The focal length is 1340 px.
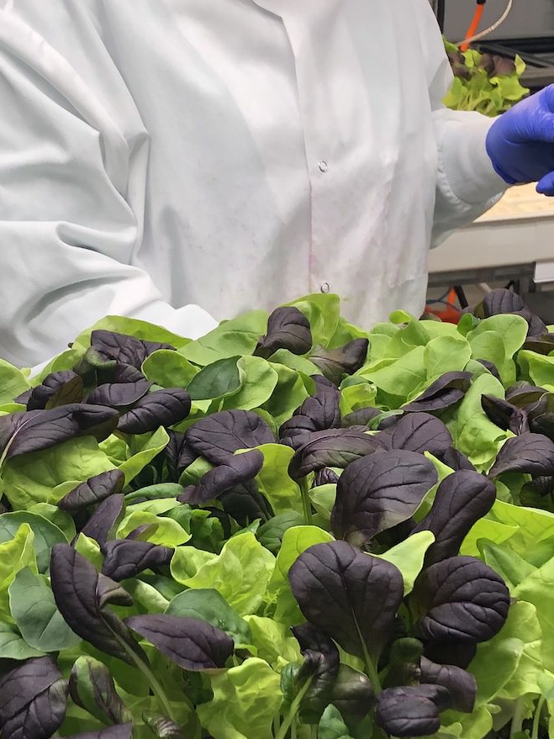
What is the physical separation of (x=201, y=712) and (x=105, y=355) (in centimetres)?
36

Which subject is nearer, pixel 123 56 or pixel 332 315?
pixel 332 315

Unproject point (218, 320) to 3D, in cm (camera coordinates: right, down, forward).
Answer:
(-6, -5, 145)

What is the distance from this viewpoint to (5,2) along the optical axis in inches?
57.0

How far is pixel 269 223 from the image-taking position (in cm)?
152

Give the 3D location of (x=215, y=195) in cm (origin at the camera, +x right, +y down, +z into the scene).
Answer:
(-7, -19, 150)

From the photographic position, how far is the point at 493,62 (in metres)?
3.07

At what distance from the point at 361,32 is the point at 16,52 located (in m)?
0.46

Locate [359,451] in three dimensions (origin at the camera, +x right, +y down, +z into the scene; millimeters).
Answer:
(48, 49, 798)

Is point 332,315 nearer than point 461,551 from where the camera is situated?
No

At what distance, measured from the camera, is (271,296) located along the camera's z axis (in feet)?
5.15

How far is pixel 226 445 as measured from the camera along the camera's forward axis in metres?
0.83

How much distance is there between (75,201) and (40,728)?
0.90m

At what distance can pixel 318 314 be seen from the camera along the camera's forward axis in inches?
44.9

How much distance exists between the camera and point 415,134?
1.65 metres

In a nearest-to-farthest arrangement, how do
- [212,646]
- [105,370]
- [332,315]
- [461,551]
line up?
[212,646] → [461,551] → [105,370] → [332,315]

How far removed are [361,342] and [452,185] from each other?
0.74 metres

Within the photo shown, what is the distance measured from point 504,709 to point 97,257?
77 cm

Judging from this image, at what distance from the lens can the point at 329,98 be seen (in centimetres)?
157

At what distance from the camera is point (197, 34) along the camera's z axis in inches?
59.0

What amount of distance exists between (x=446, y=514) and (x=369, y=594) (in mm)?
89

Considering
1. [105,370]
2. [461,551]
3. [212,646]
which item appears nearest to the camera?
[212,646]

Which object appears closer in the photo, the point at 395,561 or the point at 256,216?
the point at 395,561
